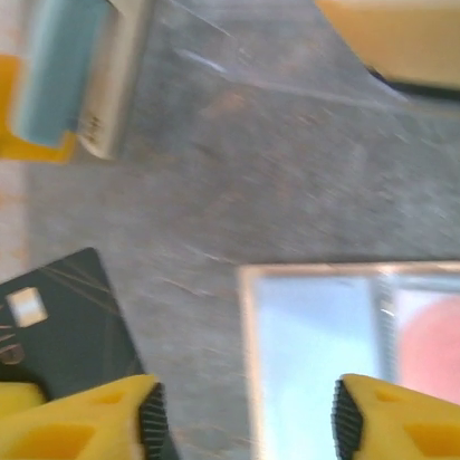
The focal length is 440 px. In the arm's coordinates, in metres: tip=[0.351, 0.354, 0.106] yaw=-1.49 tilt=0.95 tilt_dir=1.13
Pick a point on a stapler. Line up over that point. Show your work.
Stapler: pixel (90, 15)
Spot straight below the gripper: (430, 331)
Error right in the picture ~ -0.201 m
Error up in the picture ~ 0.162 m
Picture right, in the arm's axes = (cos(yaw), sin(yaw)) = (cos(-1.49), sin(-1.49)) = (0.081, -0.997)
Picture up, in the arm's axes = (-sin(yaw), cos(yaw)) = (0.997, 0.081)
Move = error right * picture right + error up * picture up = -0.201 * (0.081, -0.997) + 0.162 * (0.997, 0.081) = (0.145, 0.214) m
New position = tip + move = (0.351, 0.354) + (0.145, 0.214) = (0.496, 0.568) m
Distance to move = sqrt(0.145**2 + 0.214**2) = 0.258 m
Lined up before the move (within 0.02 m)? 0.258 >= 0.02, so no
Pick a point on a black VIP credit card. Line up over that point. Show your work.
Black VIP credit card: pixel (48, 328)
Spot straight below the gripper: (430, 331)
Error right in the picture ~ -0.073 m
Error up in the picture ~ 0.002 m
Picture right, in the arm's axes = (cos(yaw), sin(yaw)) = (cos(-1.49), sin(-1.49)) = (0.081, -0.997)
Picture up, in the arm's axes = (-sin(yaw), cos(yaw)) = (0.997, 0.081)
Move = error right * picture right + error up * picture up = -0.073 * (0.081, -0.997) + 0.002 * (0.997, 0.081) = (-0.004, 0.073) m
New position = tip + move = (0.351, 0.354) + (-0.004, 0.073) = (0.347, 0.427) m
Distance to move = sqrt((-0.004)**2 + 0.073**2) = 0.073 m
Lined up before the move (within 0.02 m)? 0.073 >= 0.02, so no
